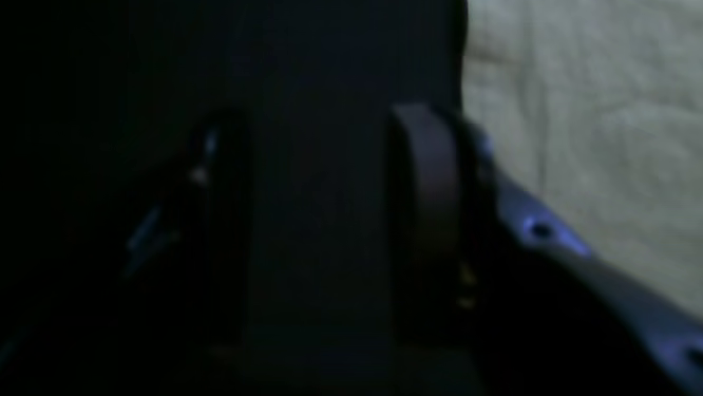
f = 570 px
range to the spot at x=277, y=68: 23.8 cm
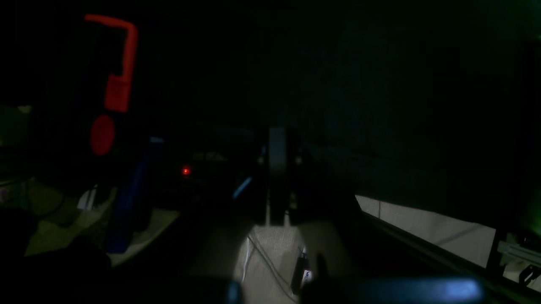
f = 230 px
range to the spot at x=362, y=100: 17.2 cm
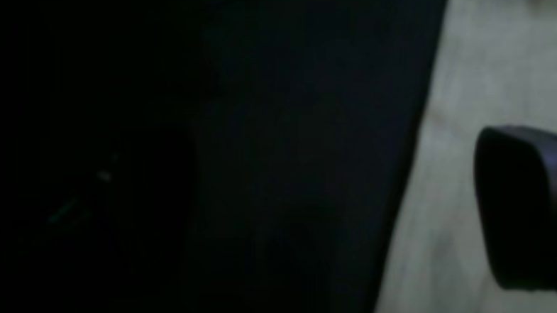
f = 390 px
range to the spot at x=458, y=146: 19.6 cm
